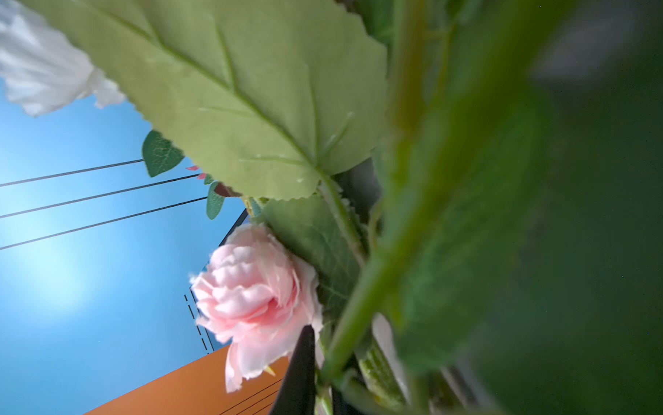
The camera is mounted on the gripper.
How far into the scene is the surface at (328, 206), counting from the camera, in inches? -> Roughly 3.7 inches
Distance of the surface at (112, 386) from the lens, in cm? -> Roughly 44.1 centimetres
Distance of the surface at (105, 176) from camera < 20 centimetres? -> No
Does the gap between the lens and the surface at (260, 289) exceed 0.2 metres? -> No
